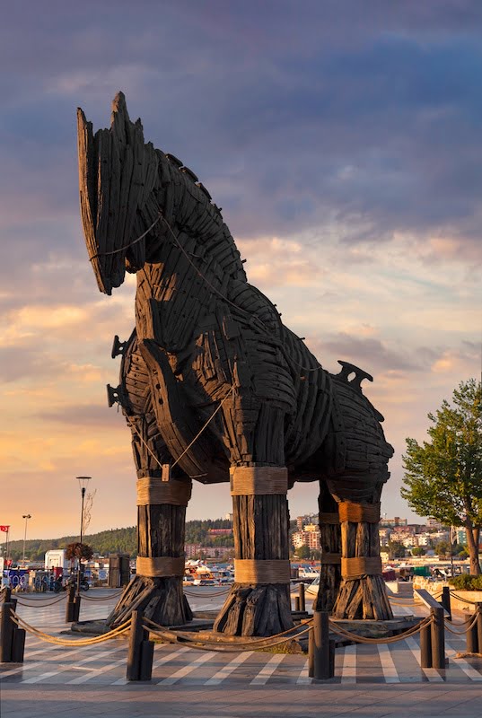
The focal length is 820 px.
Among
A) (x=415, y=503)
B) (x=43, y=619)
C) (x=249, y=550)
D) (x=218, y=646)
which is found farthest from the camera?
(x=415, y=503)

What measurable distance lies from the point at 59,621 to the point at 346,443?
7596 mm

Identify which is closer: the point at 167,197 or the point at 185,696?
the point at 185,696

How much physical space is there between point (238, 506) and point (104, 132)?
5.50 metres

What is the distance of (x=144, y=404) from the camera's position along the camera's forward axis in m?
12.8

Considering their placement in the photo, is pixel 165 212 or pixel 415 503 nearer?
pixel 165 212

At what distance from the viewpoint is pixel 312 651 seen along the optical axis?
930 cm

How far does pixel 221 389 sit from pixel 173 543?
2850 millimetres

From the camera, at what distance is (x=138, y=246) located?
37.2 feet

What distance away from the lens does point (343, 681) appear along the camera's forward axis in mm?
9133

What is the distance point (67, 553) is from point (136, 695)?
3246 centimetres

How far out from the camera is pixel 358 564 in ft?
47.4

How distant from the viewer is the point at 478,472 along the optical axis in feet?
91.2

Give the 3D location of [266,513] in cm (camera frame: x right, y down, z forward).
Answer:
(36, 220, 1161)

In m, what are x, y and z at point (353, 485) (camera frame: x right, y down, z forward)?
(2.00, 2.26, 14.57)

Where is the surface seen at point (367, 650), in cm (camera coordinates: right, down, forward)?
(186, 429, 1205)

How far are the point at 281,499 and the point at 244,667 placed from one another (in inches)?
98.9

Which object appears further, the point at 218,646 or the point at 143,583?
the point at 143,583

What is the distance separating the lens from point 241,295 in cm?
1243

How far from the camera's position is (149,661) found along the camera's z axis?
362 inches

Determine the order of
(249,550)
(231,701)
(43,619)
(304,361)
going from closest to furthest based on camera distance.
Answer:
(231,701)
(249,550)
(304,361)
(43,619)

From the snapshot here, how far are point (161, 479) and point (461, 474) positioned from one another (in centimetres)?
1744

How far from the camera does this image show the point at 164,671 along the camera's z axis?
982 cm
